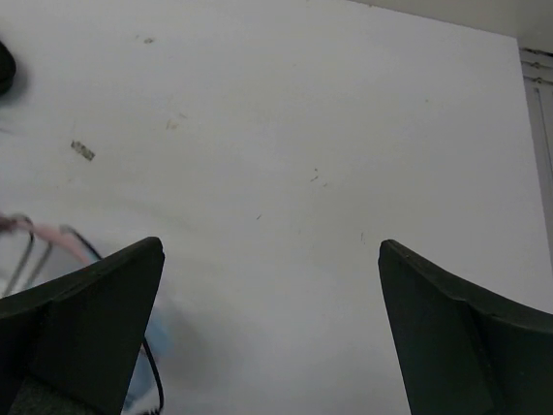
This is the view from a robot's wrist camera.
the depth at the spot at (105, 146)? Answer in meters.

0.419m

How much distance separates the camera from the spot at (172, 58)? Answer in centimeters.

47.1cm

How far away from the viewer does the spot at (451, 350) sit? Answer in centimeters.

8.5cm

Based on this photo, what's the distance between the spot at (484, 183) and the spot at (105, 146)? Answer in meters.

0.453m

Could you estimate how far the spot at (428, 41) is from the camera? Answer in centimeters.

53.7cm

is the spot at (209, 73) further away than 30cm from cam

Yes

